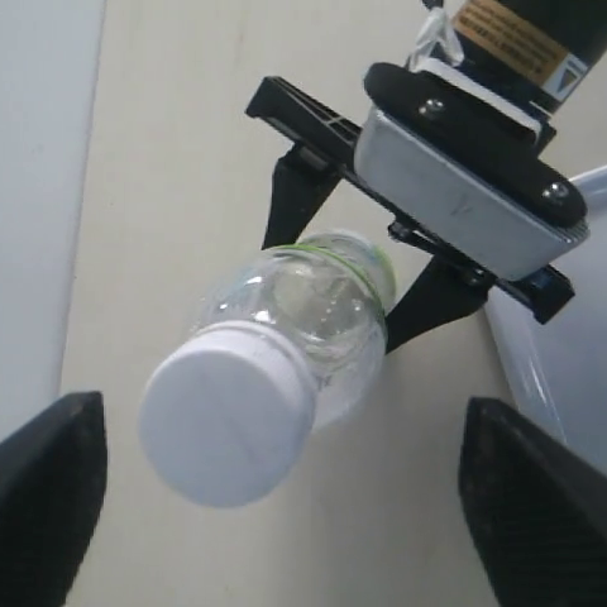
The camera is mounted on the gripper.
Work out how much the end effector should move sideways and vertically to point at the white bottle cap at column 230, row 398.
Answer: 1.3 cm to the left, 0.0 cm up
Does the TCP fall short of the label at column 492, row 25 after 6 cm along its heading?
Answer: yes
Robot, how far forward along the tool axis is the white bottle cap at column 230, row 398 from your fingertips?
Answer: approximately 1.5 cm
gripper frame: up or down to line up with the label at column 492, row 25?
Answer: up
